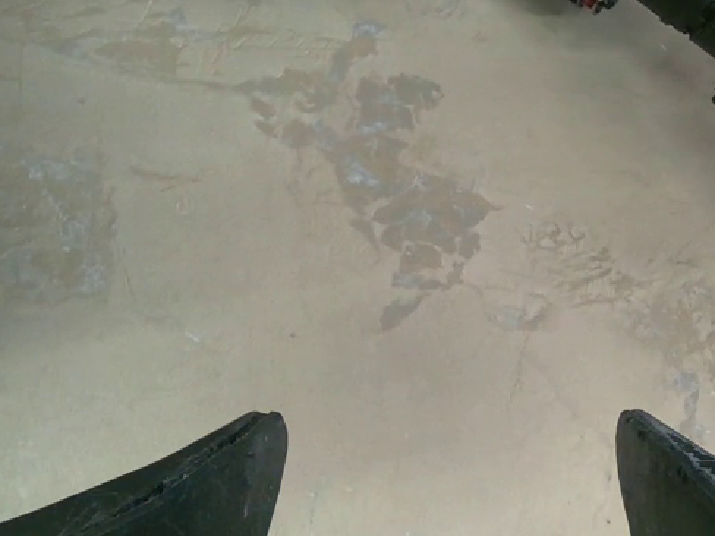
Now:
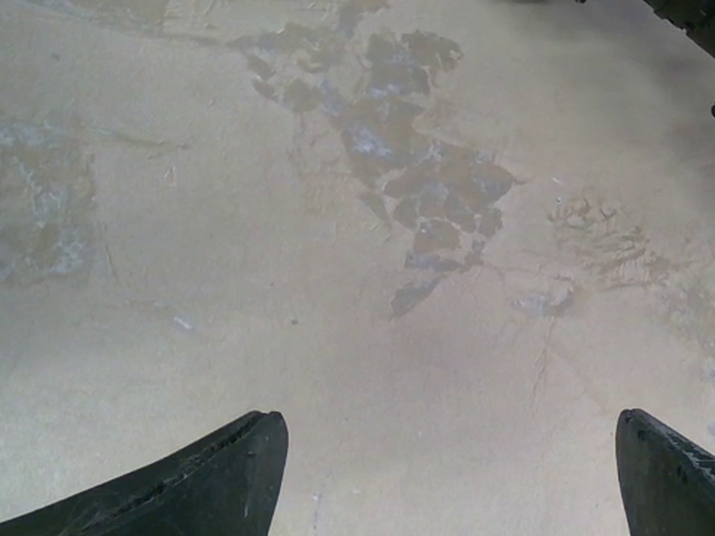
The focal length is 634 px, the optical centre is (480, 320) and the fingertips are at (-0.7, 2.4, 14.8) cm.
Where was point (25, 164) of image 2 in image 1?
[54, 196]
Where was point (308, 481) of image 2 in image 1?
[305, 479]
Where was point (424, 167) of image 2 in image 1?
[408, 196]
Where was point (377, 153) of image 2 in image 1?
[366, 183]
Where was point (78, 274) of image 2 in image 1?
[100, 293]
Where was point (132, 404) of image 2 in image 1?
[147, 410]
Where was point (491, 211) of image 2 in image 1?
[470, 235]
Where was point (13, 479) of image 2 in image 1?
[41, 477]
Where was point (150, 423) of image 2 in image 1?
[163, 427]
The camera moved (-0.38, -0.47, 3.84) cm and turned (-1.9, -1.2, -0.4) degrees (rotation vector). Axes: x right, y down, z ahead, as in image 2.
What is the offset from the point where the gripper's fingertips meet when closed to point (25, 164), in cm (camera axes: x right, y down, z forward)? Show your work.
Same point in image 1: (54, 196)
Lens distortion: small
With the camera's turn undone = (54, 196) rotated by (1.9, 1.2, 0.4) degrees = (71, 173)
Parallax in x = 71 − 25 = 46 px
Pixels from centre = 71 − 480 = -409 px
Depth = (focal length × move right − pixels from centre × move ahead) / parallax = (634 × (-0.38) − (-409) × 3.84) / 46 = (-240.92 − (-1570.56)) / 46 = 1329.64 / 46 = 28.9 cm
Right of the camera ≈ -21.1 cm
Down from the camera ≈ -7.2 cm
Offset = (right, down, depth) − fingertips = (-21.1, -7.2, 28.9) − (-0.7, 2.4, 14.8) = (-20.4, -9.6, 14.1) cm
If I closed now, would that point be between the fingertips? no
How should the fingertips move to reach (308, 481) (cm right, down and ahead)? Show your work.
Same point in image 1: (305, 479)
Lens distortion: small
With the camera's turn undone = (305, 479) rotated by (1.9, 1.2, 0.4) degrees = (319, 455)
Parallax in y = 455 − 481 = -26 px
Pixels from centre = 455 − 320 = 135 px
Depth = (focal length × move down − pixels from centre × move ahead) / parallax = (634 × (-0.47) − 135 × 3.84) / (-26) = (-297.98 − 518.4) / (-26) = -816.38 / (-26) = 31.4 cm
Right of the camera = (x − centre x) × depth / focal length = (308 − 480) × 31.4 / 634 = -8.5 cm
Down from the camera = (y − centre y) × depth / focal length = (481 − 320) × 31.4 / 634 = 8.0 cm
Offset = (right, down, depth) − fingertips = (-8.5, 8.0, 31.4) − (-0.7, 2.4, 14.8) = (-7.8, 5.6, 16.6) cm
If I closed now, would that point be between the fingertips? no
